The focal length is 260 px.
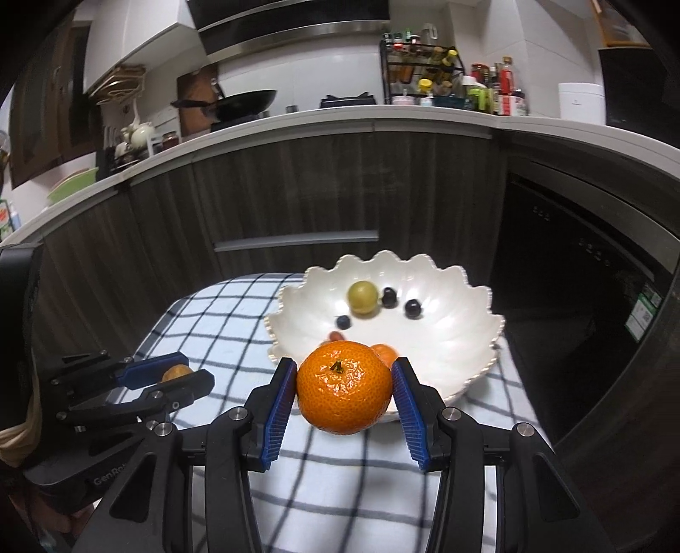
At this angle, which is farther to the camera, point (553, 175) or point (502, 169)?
point (502, 169)

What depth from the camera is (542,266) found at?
1.659 ft

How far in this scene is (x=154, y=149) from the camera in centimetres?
98.0

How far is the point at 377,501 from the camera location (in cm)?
18.0

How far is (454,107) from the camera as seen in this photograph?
2.018 feet

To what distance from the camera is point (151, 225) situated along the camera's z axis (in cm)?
82.0

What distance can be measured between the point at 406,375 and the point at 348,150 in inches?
28.16

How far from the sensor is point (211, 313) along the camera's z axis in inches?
17.04

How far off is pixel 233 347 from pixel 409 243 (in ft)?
2.111

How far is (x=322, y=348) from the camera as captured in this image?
11.6 cm

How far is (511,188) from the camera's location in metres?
0.599

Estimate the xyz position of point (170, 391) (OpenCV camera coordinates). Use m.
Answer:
(-0.096, 0.055, 0.115)

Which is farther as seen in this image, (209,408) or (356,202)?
(356,202)

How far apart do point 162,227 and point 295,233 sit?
558 mm

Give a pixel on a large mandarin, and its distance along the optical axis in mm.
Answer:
[344,388], 100 mm

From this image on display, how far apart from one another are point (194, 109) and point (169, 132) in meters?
0.213

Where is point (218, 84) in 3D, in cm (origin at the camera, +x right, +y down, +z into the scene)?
(-41.9, -69.8, 59.3)

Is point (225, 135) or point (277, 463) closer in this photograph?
point (277, 463)
